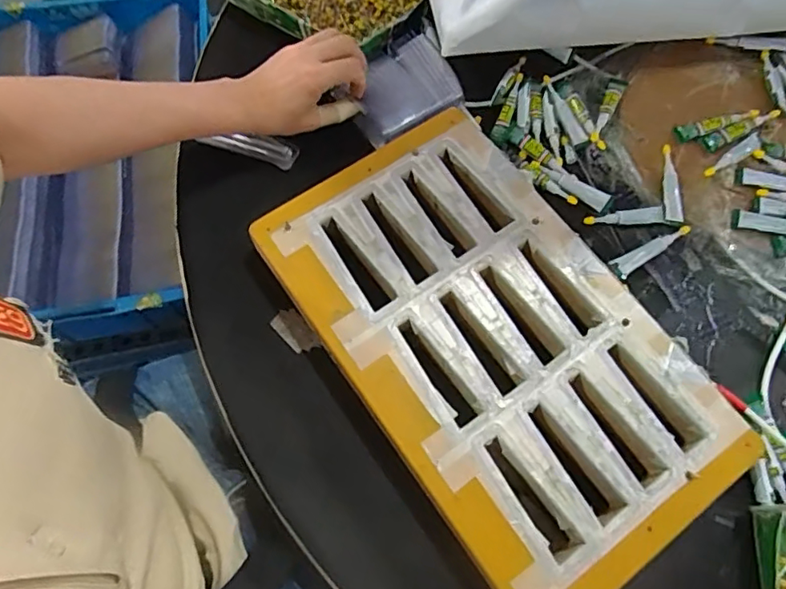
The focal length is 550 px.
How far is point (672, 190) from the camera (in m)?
0.526
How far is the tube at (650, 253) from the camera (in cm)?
50.8
